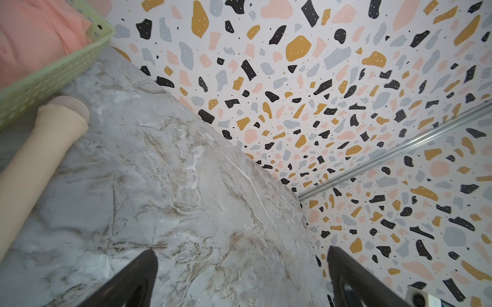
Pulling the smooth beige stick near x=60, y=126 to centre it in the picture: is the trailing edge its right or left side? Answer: left
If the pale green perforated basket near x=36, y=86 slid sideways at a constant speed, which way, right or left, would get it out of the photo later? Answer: right
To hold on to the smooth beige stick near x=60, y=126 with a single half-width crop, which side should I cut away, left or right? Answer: right
